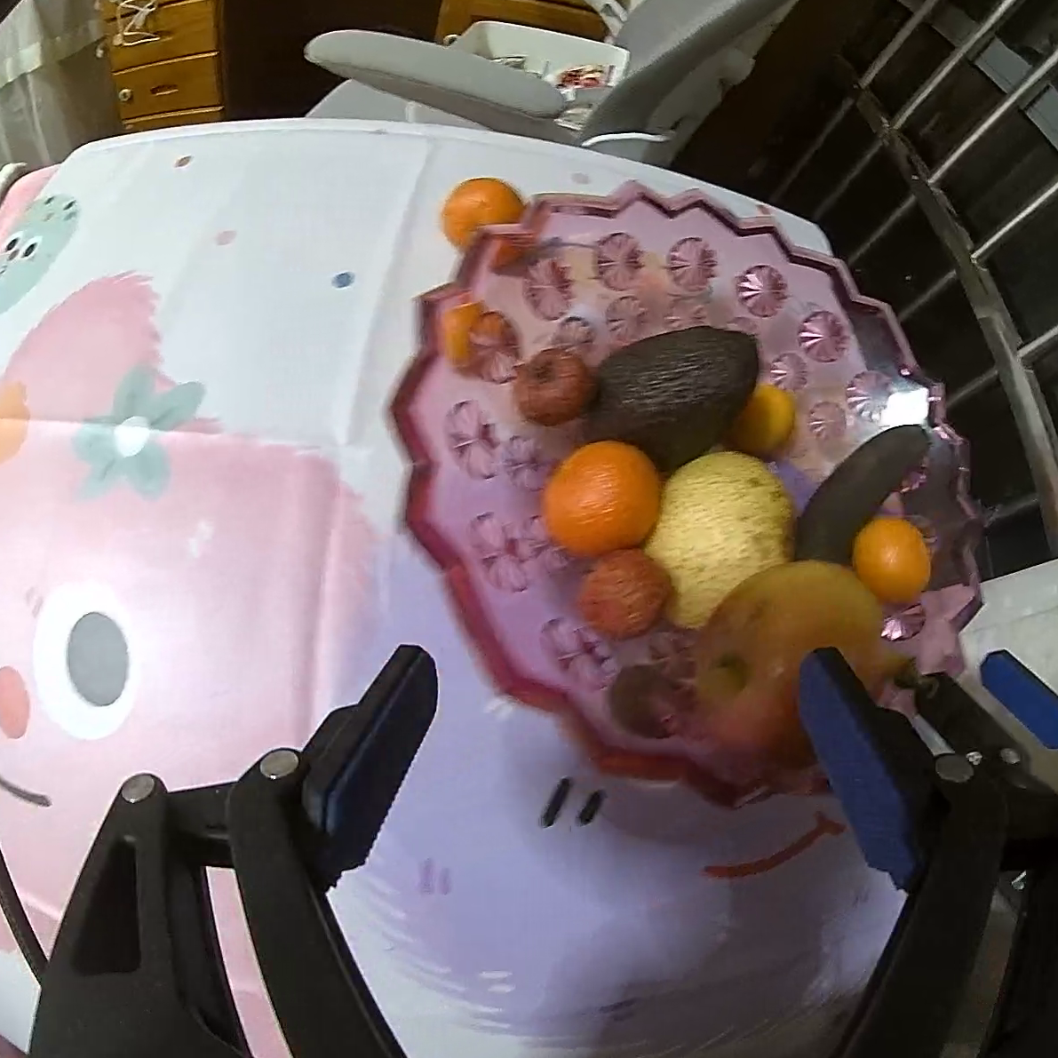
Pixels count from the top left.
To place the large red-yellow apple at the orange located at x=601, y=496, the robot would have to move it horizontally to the left in the image.
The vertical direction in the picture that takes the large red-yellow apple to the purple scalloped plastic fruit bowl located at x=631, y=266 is up.
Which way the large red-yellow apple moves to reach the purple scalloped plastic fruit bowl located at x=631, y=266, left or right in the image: left.
